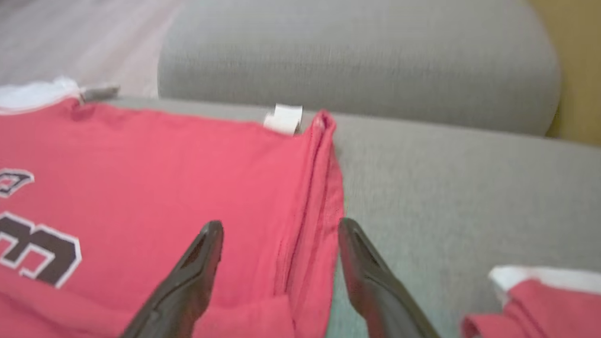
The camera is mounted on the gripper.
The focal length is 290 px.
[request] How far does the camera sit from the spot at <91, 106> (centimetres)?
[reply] 25.5 centimetres
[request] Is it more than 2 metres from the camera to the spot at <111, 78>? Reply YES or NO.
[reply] NO
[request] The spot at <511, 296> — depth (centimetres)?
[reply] 12.1 centimetres
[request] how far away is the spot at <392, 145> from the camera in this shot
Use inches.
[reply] 9.4 inches
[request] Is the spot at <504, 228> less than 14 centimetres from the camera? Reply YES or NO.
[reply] NO
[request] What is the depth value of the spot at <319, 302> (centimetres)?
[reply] 14.0 centimetres
